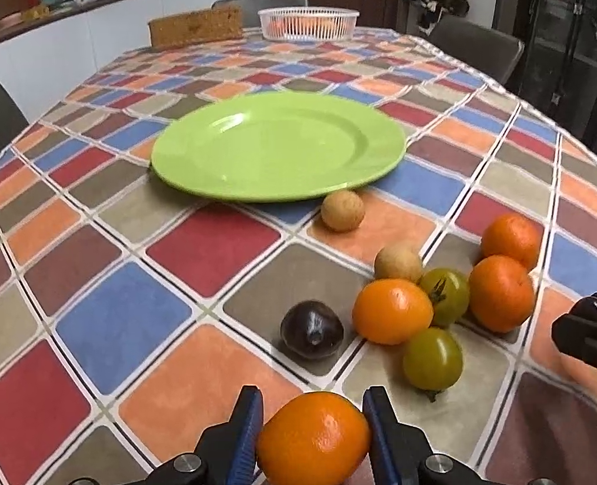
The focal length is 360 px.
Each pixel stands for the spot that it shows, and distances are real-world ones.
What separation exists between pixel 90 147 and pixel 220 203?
237 millimetres

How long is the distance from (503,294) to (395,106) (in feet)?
1.106

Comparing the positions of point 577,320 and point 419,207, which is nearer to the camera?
point 577,320

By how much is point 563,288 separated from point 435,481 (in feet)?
0.668

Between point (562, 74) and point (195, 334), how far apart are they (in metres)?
1.905

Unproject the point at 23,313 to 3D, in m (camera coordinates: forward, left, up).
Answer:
(0.188, 0.184, -0.038)

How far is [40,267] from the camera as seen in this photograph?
0.722 ft

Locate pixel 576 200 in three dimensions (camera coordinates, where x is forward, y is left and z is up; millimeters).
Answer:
(287, -277, 56)

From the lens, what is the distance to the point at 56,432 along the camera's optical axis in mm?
131

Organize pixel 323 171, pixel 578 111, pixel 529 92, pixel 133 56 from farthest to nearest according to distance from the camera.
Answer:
pixel 529 92, pixel 578 111, pixel 133 56, pixel 323 171

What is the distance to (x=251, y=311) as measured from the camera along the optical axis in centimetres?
18.7

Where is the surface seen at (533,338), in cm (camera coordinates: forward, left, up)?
(16.9, -13.3, -4.9)

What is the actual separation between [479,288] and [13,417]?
0.259 meters

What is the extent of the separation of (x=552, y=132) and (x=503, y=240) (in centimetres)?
38.9

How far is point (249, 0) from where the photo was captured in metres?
1.139

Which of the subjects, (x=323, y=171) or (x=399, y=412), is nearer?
(x=399, y=412)

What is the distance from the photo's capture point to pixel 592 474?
10.4cm

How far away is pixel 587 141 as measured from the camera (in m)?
1.126

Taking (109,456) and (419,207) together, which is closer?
(109,456)

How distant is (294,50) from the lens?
700 mm

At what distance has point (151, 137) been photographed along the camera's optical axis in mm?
367

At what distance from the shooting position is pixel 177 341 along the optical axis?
172 millimetres

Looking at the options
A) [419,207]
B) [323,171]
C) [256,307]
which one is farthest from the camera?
[323,171]
